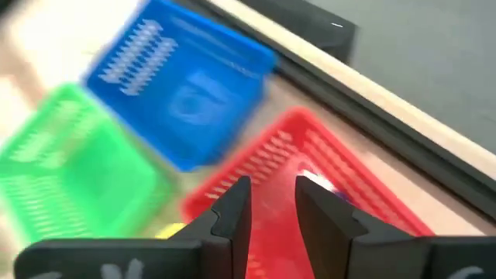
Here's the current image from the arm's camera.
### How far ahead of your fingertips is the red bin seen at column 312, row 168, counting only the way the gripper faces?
about 9.4 centimetres

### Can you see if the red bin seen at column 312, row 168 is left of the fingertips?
no

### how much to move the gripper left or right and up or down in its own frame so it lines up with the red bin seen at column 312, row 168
4.3 centimetres to the right, then 4.0 centimetres down

